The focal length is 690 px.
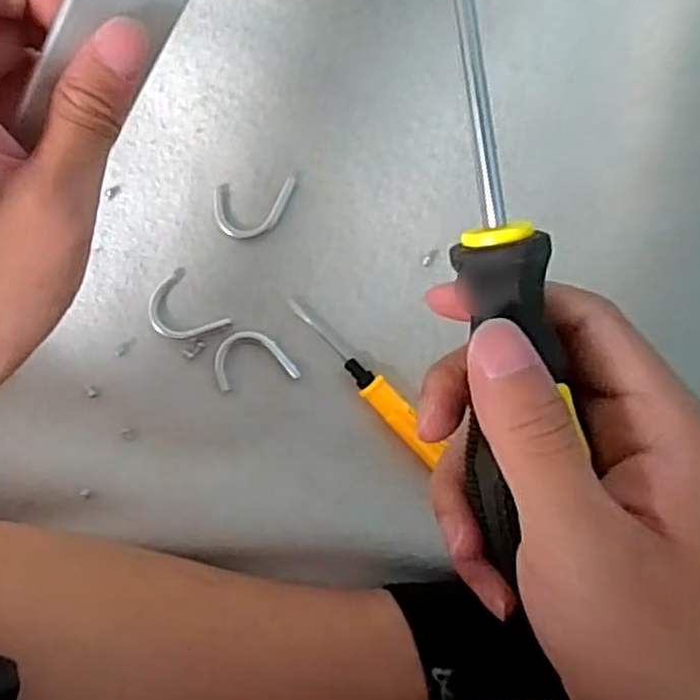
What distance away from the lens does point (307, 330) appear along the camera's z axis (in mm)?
374

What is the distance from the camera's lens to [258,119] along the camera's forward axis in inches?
14.67

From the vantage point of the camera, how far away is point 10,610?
0.260 metres

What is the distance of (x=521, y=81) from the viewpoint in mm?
394

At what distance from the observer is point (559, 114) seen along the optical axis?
397 millimetres

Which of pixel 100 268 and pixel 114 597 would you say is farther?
pixel 100 268

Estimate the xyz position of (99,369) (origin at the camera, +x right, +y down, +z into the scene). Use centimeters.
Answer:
(-14.1, 1.1, 35.8)

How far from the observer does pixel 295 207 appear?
37.5cm

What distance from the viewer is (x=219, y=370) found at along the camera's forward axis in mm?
368

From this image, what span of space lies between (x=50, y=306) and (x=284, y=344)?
0.205m

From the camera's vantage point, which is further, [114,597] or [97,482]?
[97,482]

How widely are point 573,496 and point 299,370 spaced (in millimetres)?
213

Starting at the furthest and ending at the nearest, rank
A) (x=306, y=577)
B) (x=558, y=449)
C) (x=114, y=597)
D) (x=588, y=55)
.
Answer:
(x=588, y=55) → (x=306, y=577) → (x=114, y=597) → (x=558, y=449)

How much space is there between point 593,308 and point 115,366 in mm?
245

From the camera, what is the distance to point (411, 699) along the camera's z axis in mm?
339

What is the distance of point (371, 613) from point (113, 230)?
9.41 inches

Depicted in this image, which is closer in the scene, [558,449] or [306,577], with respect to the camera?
[558,449]

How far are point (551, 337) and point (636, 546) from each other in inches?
2.15

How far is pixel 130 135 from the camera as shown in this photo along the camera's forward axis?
36.6cm

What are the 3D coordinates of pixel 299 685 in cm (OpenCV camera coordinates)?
(-2.8, 15.0, 31.7)

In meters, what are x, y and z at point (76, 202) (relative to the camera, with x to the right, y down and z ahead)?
(-0.073, -0.039, 0.167)

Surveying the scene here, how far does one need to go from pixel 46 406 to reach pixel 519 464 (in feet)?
0.870

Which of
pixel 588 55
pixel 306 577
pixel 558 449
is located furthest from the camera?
pixel 588 55
